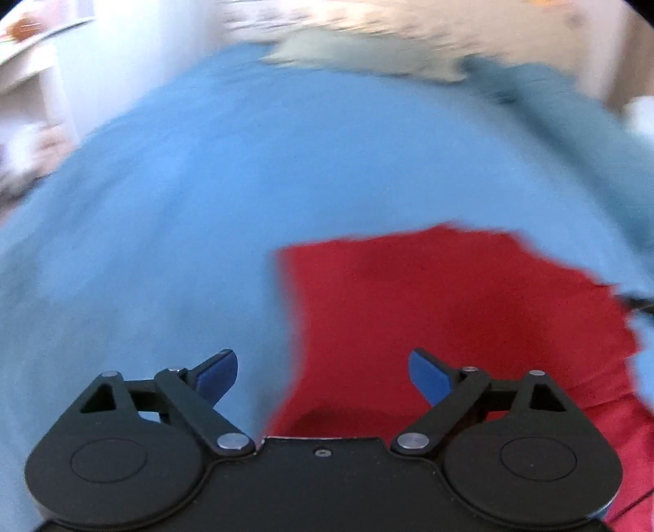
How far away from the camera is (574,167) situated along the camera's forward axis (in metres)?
0.53

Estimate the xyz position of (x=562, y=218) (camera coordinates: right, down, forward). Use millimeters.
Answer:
(405, -111, 399)

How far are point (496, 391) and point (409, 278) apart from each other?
19.7 cm

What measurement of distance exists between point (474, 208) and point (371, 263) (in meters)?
0.20

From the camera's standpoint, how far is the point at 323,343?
228 millimetres

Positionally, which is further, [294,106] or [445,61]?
[445,61]

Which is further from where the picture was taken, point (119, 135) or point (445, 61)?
point (445, 61)

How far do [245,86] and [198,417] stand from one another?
2.576 ft

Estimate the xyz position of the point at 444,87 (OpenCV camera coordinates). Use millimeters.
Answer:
(407, -675, 837)

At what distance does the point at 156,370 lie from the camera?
0.667 ft

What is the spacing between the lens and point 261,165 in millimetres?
385

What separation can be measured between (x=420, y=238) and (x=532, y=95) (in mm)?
827

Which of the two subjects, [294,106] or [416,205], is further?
[294,106]

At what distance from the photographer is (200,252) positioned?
0.922 feet

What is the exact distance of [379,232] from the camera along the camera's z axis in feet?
1.05

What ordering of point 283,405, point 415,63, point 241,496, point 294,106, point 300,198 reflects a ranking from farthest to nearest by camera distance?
point 415,63, point 294,106, point 300,198, point 283,405, point 241,496

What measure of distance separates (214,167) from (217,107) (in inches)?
10.27

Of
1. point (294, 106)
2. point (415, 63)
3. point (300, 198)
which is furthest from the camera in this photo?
point (415, 63)

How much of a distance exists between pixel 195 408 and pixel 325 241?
0.24 metres

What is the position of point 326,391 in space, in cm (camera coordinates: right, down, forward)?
(0.0, 7.5, 20.2)

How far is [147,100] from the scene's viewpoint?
54.4cm

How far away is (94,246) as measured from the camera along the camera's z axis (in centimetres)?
27.0

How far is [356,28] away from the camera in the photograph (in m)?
0.97
